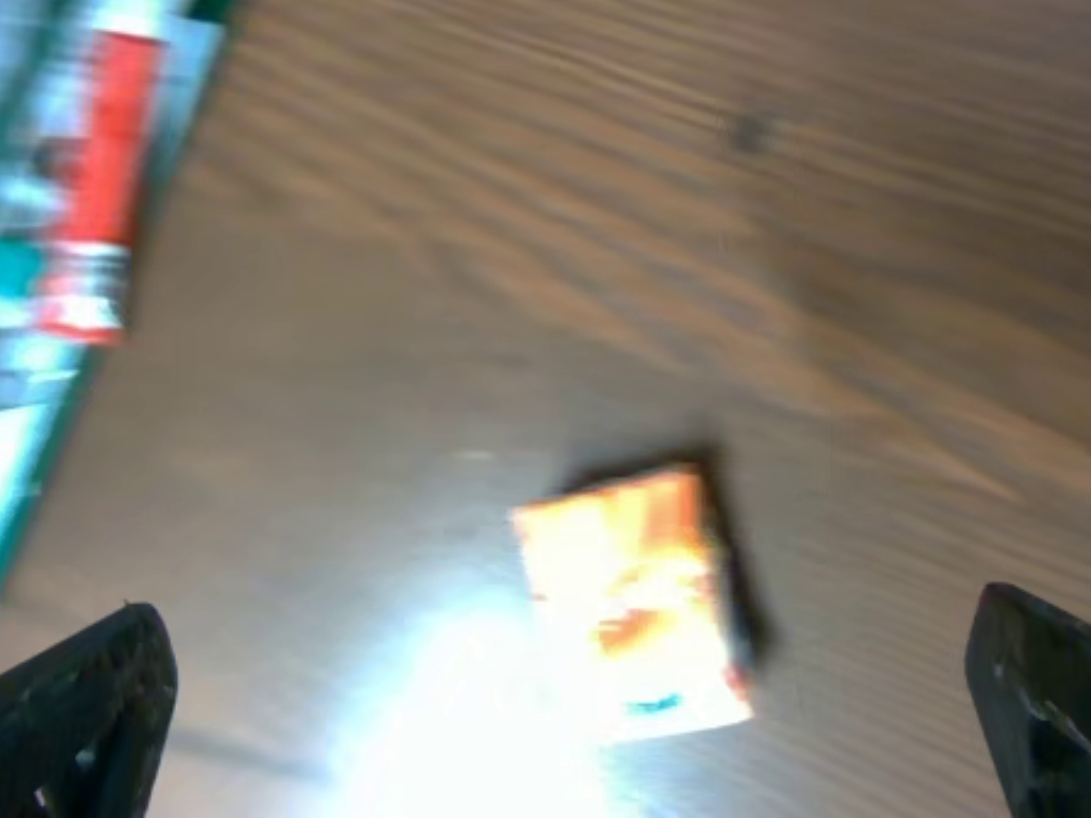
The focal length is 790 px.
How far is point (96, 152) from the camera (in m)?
0.31
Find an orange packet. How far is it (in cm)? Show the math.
Location: (622, 551)
Endpoints: (604, 487), (669, 734)
Size in pixels = sqrt((669 - 604)**2 + (734 - 487)**2) = 255 px
Real size ~ 7.3 cm
Depth = focal length * real size / size in pixels = 790 * 7.3 / 255 = 22.6 cm
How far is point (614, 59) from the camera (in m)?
0.27
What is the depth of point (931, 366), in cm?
24.0
